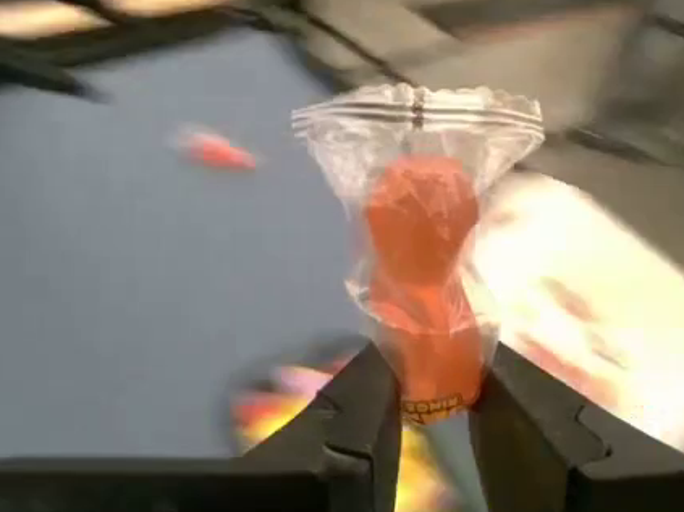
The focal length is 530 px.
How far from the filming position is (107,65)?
610 millimetres

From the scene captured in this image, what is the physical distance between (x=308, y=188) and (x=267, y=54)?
24.7 cm

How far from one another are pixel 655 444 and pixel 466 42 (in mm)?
2731

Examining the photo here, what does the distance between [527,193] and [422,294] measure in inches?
13.03

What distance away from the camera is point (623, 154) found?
197.0cm

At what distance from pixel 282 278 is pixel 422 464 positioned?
19.0cm

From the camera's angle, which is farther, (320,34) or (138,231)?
(320,34)

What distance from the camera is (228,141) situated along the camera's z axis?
53.0cm

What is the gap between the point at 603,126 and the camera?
208.9 cm

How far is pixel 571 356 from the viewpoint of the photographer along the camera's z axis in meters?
0.359

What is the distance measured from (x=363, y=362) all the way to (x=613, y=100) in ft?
7.895

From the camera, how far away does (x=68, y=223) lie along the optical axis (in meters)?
0.447

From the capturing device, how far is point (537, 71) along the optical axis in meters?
2.372

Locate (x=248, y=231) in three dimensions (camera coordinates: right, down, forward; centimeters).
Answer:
(-7.8, -2.0, 45.2)

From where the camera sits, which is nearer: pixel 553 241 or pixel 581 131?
pixel 553 241

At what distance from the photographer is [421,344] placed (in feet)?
0.287

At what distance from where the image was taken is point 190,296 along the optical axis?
1.326ft

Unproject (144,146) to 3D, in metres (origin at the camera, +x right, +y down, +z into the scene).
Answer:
(-0.187, -0.105, 0.520)

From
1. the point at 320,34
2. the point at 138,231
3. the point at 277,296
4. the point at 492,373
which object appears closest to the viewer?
the point at 492,373

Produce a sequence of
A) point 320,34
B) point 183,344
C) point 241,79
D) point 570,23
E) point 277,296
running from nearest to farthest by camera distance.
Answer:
point 183,344 < point 277,296 < point 241,79 < point 320,34 < point 570,23

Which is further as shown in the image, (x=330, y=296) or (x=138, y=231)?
(x=138, y=231)

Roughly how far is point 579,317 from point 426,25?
8.348ft

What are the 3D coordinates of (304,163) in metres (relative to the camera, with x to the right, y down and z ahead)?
(-0.035, -0.090, 0.517)
